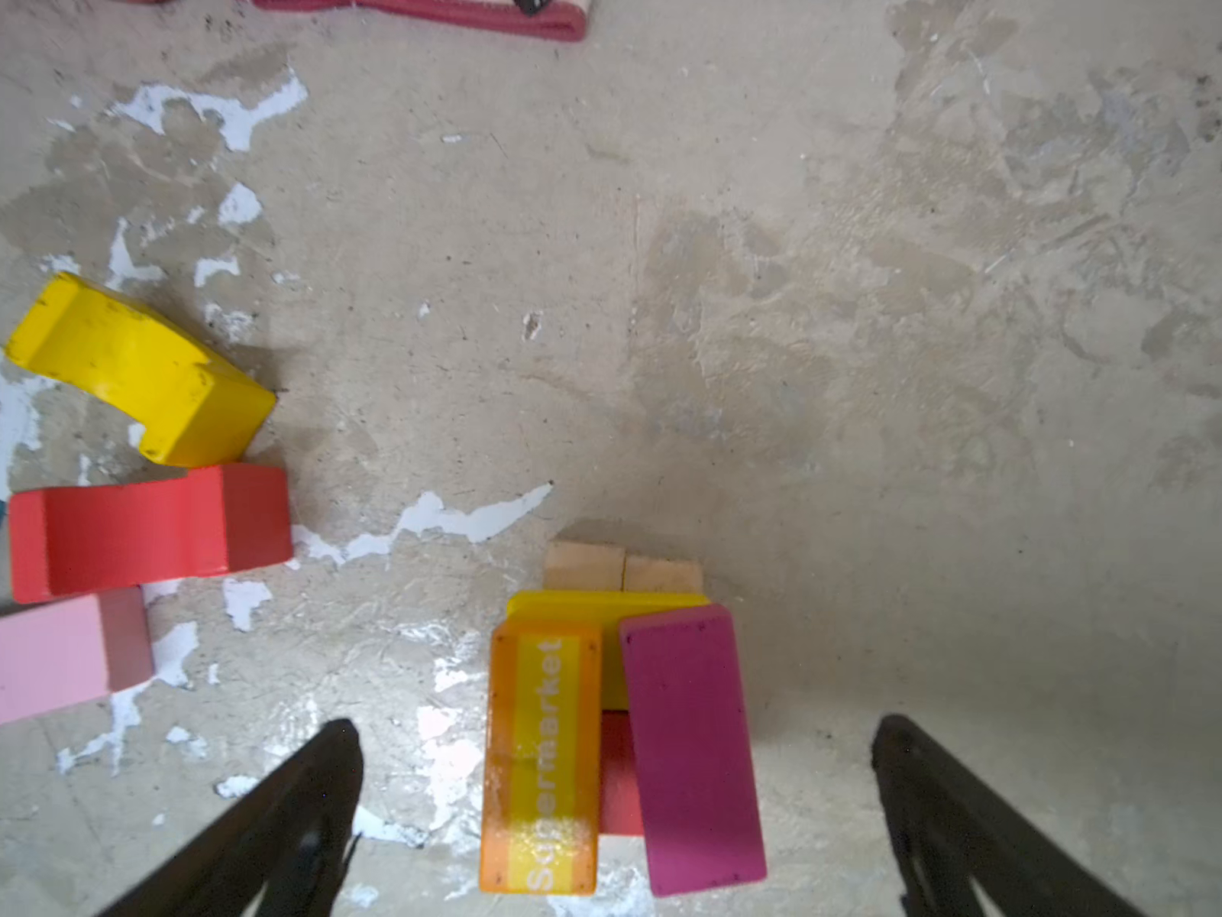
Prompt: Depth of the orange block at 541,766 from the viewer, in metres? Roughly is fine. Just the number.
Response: 0.12

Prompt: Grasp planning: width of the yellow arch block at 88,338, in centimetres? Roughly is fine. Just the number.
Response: 3

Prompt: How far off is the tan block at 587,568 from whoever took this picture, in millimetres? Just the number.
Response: 160

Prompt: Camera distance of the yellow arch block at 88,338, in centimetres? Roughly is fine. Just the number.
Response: 16

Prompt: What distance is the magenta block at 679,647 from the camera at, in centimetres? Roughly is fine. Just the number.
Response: 13

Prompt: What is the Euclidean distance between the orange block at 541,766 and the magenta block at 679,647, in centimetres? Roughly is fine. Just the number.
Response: 4

